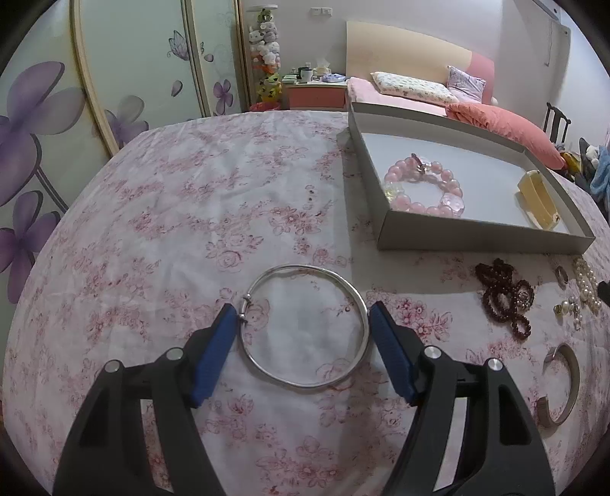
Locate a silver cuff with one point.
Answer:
[561, 385]

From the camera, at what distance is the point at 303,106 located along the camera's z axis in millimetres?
1609

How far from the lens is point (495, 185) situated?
0.663ft

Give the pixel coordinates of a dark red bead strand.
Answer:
[503,298]

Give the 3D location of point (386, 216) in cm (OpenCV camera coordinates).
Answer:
(4.7, -1.8, 12.6)

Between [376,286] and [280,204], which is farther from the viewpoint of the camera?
[280,204]

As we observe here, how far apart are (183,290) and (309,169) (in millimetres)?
150

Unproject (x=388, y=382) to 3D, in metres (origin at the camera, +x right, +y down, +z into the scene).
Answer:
(0.042, 0.067, 0.099)

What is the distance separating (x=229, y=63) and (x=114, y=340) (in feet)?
6.372

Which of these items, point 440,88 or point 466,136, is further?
point 440,88

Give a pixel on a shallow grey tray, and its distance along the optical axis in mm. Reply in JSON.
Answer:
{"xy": [477, 237], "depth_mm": 129}

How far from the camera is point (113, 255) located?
151 millimetres

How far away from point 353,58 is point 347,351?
2131mm

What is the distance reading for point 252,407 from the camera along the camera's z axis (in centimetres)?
9.3

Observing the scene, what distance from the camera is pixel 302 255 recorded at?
148 mm

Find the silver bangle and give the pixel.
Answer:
[305, 326]

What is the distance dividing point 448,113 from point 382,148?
1439 mm

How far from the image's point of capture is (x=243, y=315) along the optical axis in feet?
0.402

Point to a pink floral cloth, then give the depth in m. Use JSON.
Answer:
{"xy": [191, 229], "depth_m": 0.165}

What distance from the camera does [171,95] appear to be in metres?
0.833

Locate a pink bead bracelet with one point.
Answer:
[425,187]

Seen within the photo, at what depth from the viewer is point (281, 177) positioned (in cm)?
20.1

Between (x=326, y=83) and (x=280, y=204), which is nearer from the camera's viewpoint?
(x=280, y=204)
